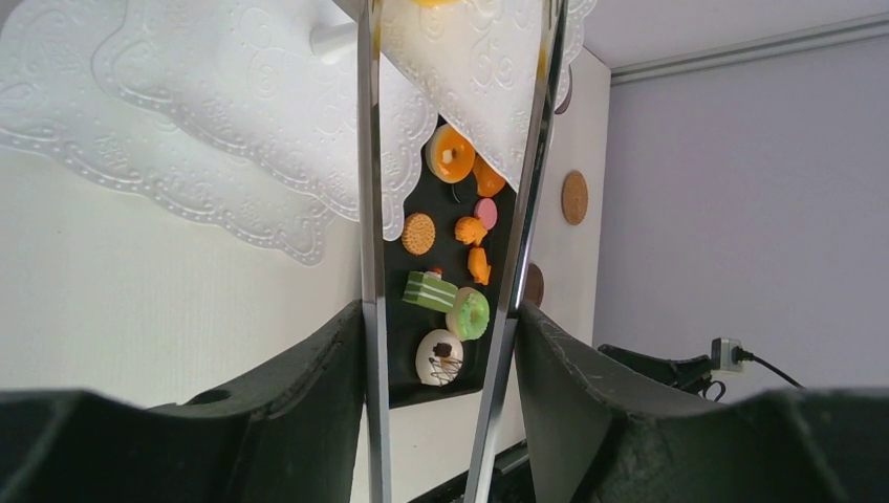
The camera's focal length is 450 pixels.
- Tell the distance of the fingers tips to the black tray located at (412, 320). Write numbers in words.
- Three hundred ninety-eight millimetres
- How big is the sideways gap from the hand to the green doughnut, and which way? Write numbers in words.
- Right twenty-nine millimetres
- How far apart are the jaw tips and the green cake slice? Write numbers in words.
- Three hundred seventy-three millimetres
